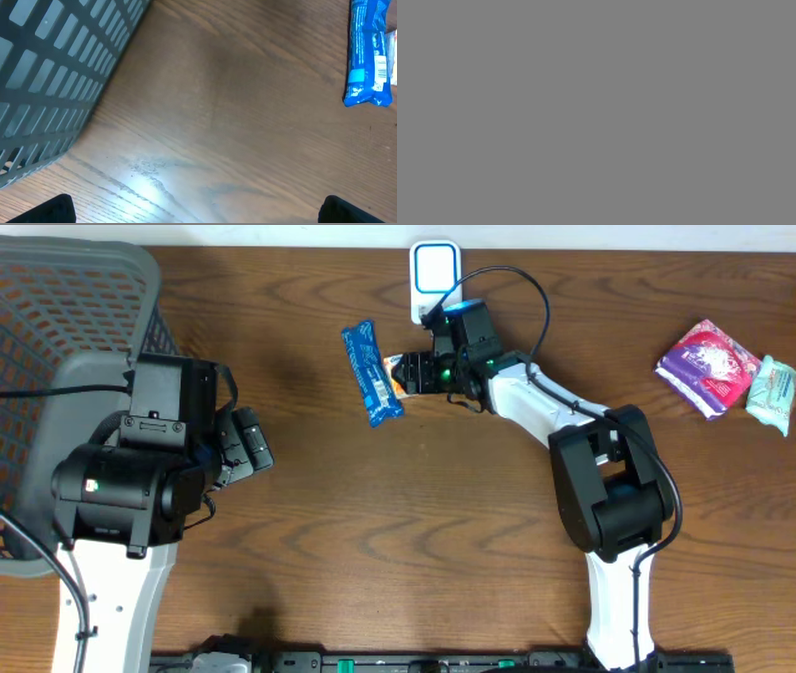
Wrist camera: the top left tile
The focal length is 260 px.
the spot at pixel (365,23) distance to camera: 14.2 inches.
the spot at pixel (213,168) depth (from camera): 14.6 inches.
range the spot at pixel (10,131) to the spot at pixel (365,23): 17.0 inches.
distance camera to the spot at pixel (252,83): 14.9 inches.
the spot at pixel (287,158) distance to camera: 14.7 inches.
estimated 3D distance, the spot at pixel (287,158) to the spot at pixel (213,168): 4.3 inches.
